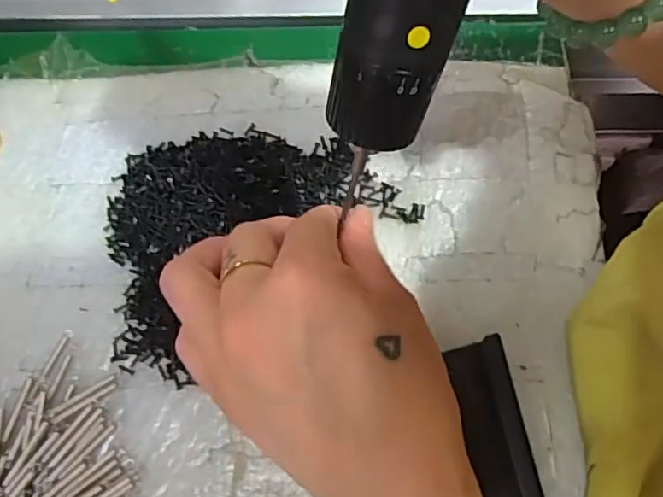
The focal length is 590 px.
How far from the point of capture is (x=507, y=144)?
1.046 ft

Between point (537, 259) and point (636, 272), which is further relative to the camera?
point (537, 259)

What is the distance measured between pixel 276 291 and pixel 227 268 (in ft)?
0.10

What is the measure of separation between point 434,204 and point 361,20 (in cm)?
14.7

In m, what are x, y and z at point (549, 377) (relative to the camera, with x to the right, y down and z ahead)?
(0.101, 0.060, 0.272)

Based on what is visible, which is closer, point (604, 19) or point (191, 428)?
point (604, 19)

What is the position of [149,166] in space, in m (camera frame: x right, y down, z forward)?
(-0.094, -0.042, 0.307)

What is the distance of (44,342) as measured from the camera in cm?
28.8

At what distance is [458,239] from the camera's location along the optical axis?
0.967 feet

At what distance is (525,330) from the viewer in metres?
0.28

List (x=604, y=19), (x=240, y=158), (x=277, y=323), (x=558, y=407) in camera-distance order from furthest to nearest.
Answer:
(x=240, y=158), (x=558, y=407), (x=604, y=19), (x=277, y=323)

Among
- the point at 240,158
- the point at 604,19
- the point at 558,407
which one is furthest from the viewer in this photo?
the point at 240,158

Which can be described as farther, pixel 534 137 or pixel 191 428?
pixel 534 137

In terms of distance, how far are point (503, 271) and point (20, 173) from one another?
25.9 cm

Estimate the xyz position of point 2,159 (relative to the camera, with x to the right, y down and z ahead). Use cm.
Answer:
(-17.8, -4.8, 32.5)

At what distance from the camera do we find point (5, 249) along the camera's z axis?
0.31m

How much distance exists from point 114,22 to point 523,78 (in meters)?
0.25

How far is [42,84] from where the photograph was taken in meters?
0.34

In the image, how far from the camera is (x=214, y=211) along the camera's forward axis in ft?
0.95

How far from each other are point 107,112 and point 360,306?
223 mm

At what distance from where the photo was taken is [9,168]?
0.32 m

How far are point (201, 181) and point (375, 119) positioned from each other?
126 mm

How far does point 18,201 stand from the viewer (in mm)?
316
